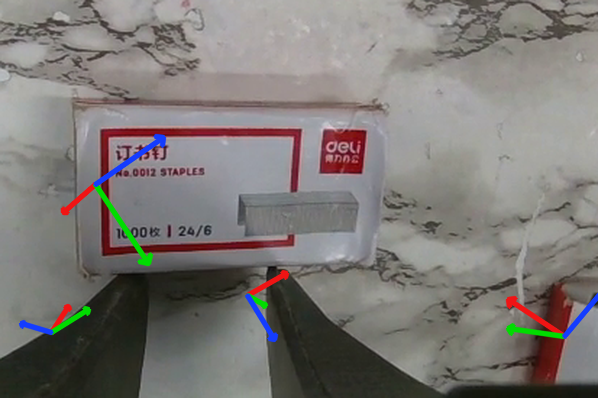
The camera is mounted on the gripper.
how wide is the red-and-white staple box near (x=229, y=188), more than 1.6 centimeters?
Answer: Yes
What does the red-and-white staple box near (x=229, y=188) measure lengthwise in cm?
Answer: 6.7 centimeters
